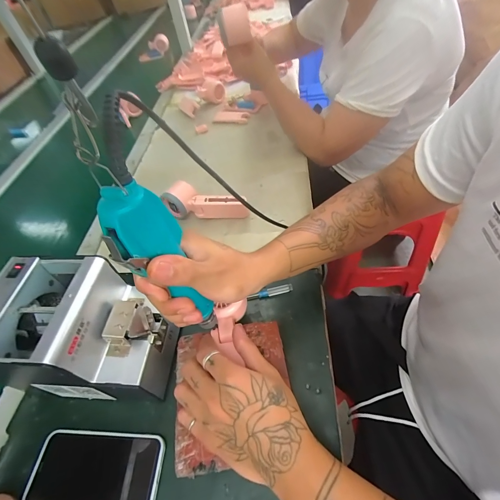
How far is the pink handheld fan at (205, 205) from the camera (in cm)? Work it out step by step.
Edges: (163, 193), (245, 218)
Physical size ≈ 16.3 cm
Apparent size = √((245 - 163)² + (218 - 193)²) = 86 px
Focal length ≈ 290 px
Depth = focal length × physical size / apparent size = 290 × 16.3 / 86 = 55.0 cm
